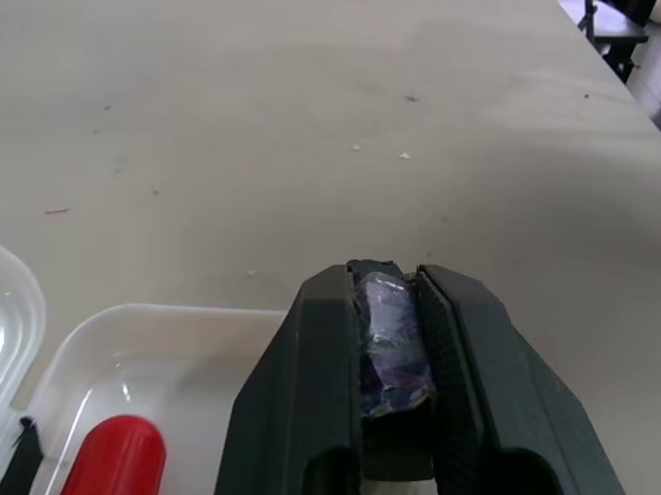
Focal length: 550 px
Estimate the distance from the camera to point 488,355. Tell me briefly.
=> Maybe 6.6 cm.
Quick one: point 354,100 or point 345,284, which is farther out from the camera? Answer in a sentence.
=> The farther one is point 354,100.
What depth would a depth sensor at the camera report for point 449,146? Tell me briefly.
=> About 23.0 cm from the camera.
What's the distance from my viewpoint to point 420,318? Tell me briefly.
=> About 8.3 cm from the camera.
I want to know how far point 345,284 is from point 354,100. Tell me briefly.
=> Around 18.9 cm, point to point.
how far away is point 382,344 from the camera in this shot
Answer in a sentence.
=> Its depth is about 7.7 cm.
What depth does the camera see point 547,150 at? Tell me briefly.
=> Roughly 23.7 cm.
